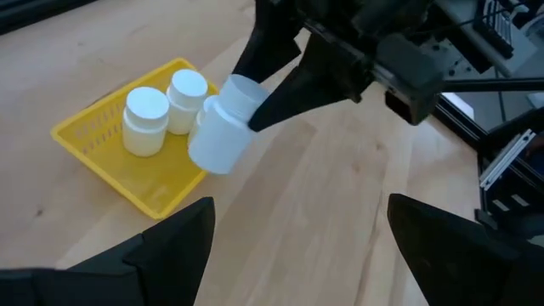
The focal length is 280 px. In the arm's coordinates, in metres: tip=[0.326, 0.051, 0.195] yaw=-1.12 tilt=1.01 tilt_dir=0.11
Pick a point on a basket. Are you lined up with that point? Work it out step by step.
Basket: pixel (154, 179)
Where the gripper would land if it went straight down: (186, 278)
Offset right in the picture: about -0.049 m
Offset up in the picture: about 0.093 m
Picture right, in the arm's axes = (cos(yaw), sin(yaw)) = (cos(-1.12), sin(-1.12)) = (0.436, -0.900)
Picture up, in the arm's axes = (-sin(yaw), cos(yaw)) = (0.900, 0.436)
Move = offset right * picture right + offset up * picture up = -0.049 * (0.436, -0.900) + 0.093 * (0.900, 0.436) = (0.062, 0.085) m
Target = tip + move = (0.326, 0.051) + (0.062, 0.085) = (0.388, 0.136) m
Length of the move = sqrt(0.062^2 + 0.085^2) = 0.105 m
Lined up (within 0.02 m)? 0.105 >= 0.02, so no
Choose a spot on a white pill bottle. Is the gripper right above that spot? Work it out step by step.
White pill bottle: pixel (222, 139)
Where the gripper would land if it went straight down: (186, 278)
Offset right in the picture: about -0.014 m (measured parallel to the ground, though from here the point appears right of the landing spot)
Offset up in the picture: about 0.078 m
Picture right, in the arm's axes = (cos(yaw), sin(yaw)) = (cos(-1.12), sin(-1.12)) = (0.436, -0.900)
Picture up, in the arm's axes = (-sin(yaw), cos(yaw)) = (0.900, 0.436)
Move = offset right * picture right + offset up * picture up = -0.014 * (0.436, -0.900) + 0.078 * (0.900, 0.436) = (0.064, 0.047) m
Target = tip + move = (0.326, 0.051) + (0.064, 0.047) = (0.390, 0.098) m
Length of the move = sqrt(0.064^2 + 0.047^2) = 0.079 m
Lined up (within 0.02 m)? 0.079 >= 0.02, so no
